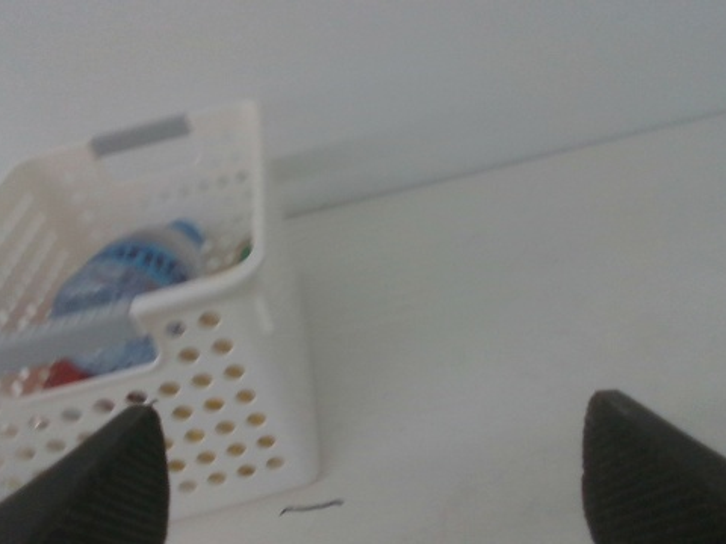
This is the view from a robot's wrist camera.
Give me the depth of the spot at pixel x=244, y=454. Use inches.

12.7

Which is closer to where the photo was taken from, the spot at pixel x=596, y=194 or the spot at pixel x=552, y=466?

spot at pixel x=552, y=466

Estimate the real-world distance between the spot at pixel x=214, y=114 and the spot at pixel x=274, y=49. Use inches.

4.4

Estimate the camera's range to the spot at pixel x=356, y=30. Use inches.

22.1

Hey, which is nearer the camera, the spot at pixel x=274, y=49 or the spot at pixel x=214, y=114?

spot at pixel x=214, y=114

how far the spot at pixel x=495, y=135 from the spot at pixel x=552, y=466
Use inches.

14.2

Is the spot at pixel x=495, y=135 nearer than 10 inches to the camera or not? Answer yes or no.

no

